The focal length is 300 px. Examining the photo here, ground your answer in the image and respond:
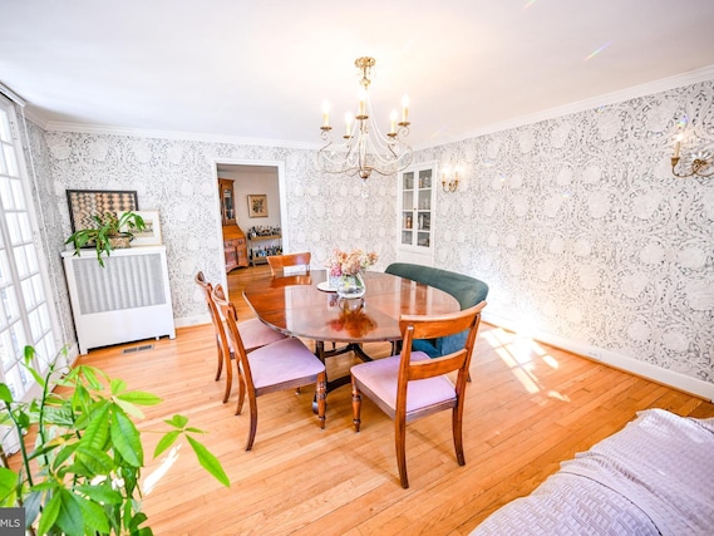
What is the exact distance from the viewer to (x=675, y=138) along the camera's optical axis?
2424 millimetres

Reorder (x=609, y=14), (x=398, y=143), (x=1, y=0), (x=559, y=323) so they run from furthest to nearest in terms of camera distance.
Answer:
(x=398, y=143) → (x=559, y=323) → (x=609, y=14) → (x=1, y=0)

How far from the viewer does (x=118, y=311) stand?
3072 millimetres

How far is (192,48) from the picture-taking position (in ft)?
5.53

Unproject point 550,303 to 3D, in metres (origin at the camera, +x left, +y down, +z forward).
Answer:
(-1.98, 0.36, 3.27)

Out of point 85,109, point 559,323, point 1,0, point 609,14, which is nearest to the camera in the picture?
point 1,0

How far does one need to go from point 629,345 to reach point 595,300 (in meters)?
0.43

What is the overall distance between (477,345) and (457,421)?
1.69 metres

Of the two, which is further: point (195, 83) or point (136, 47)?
point (195, 83)

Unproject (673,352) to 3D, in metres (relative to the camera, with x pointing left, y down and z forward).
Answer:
(-2.47, 0.66, 2.55)

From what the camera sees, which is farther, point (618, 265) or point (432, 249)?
point (432, 249)

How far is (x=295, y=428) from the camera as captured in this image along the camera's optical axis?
2.01m

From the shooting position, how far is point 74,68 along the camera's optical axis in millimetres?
1833

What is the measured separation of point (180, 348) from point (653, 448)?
3527 millimetres

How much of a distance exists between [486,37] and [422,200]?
2932 millimetres

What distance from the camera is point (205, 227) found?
12.1ft

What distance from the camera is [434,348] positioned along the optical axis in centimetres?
249

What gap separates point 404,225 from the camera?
16.4 feet

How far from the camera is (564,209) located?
10.1 feet

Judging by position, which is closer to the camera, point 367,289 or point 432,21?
point 432,21

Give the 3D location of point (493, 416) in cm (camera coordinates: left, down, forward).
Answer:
(-94, 103, 218)

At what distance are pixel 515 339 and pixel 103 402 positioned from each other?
3648mm

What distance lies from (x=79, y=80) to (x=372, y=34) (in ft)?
6.67
